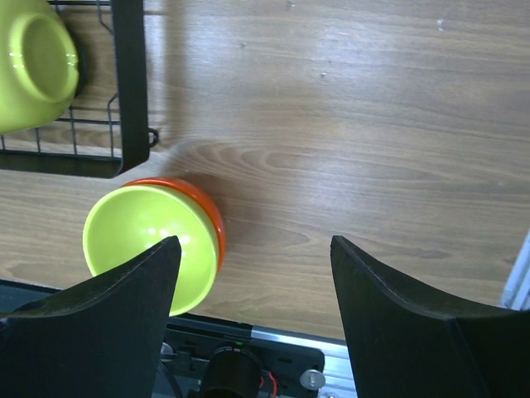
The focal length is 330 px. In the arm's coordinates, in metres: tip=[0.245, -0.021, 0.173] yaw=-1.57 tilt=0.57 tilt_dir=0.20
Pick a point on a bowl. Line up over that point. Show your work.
Bowl: pixel (133, 217)
Going straight down, the gripper lands at: (282, 168)
Error right in the image ≈ -0.126 m
Error up in the image ≈ -0.035 m
Image right, in the arm's axes = (cos(yaw), sin(yaw)) = (cos(-1.57), sin(-1.57)) = (0.001, -1.000)
Image up, in the arm's axes = (-sin(yaw), cos(yaw)) = (1.000, 0.001)
Move = error right × image right + error up × image up = -0.126 × (0.001, -1.000) + (-0.035) × (1.000, 0.001) = (-0.035, 0.126) m
Target = tip + move = (0.245, -0.021) + (-0.035, 0.126) = (0.210, 0.105) m
Length of the move = √((-0.035)² + 0.126²) = 0.131 m
Lined up before the move (within 0.02 m)? 0.131 ≥ 0.02, so no
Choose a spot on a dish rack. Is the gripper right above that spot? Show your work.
Dish rack: pixel (131, 138)
Going straight down, the gripper lands at: (282, 168)
Error right in the image ≈ -0.112 m
Error up in the image ≈ 0.034 m
Image right, in the arm's axes = (cos(yaw), sin(yaw)) = (cos(-1.57), sin(-1.57)) = (0.001, -1.000)
Image up, in the arm's axes = (-sin(yaw), cos(yaw)) = (1.000, 0.001)
Move = error right × image right + error up × image up = -0.112 × (0.001, -1.000) + 0.034 × (1.000, 0.001) = (0.034, 0.112) m
Target = tip + move = (0.245, -0.021) + (0.034, 0.112) = (0.279, 0.091) m
Length of the move = √(0.034² + 0.112²) = 0.117 m
Lined up (within 0.02 m)? 0.117 ≥ 0.02, so no
